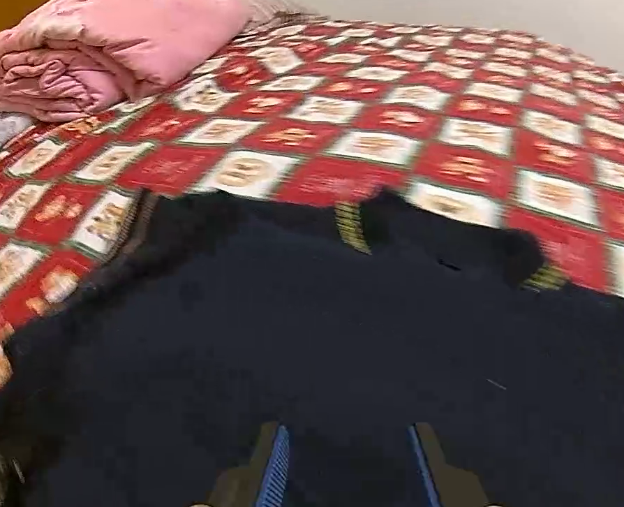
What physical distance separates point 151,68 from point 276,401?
0.62 meters

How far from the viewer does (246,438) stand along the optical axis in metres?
0.19

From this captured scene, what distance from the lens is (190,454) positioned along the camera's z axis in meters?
0.19

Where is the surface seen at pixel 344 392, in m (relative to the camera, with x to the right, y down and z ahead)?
(0.016, 0.068, 0.204)

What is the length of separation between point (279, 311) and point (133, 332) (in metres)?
0.09

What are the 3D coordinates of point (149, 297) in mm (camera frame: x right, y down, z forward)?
(-108, 26, 270)

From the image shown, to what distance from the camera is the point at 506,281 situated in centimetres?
26.2

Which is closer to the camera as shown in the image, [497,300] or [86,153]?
[497,300]

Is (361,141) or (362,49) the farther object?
(362,49)

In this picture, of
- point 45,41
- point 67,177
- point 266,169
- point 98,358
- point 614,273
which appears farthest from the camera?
point 45,41

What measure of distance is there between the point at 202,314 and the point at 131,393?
6.4cm

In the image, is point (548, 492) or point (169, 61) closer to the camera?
point (548, 492)

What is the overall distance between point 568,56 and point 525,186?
0.82 m

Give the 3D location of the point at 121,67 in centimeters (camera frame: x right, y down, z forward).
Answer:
(-31.4, -31.7, 61.6)

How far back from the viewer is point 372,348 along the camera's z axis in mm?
227

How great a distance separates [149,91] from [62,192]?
28.4cm

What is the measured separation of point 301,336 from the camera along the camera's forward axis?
231mm

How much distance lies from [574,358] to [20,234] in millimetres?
510

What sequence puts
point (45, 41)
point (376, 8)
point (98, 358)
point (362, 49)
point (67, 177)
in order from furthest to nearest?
point (376, 8) → point (362, 49) → point (45, 41) → point (67, 177) → point (98, 358)

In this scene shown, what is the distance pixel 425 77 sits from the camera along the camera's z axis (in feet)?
2.08

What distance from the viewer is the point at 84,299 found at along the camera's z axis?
0.26 metres

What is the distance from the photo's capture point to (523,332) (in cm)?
23.1

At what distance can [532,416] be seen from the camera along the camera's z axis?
19.0cm
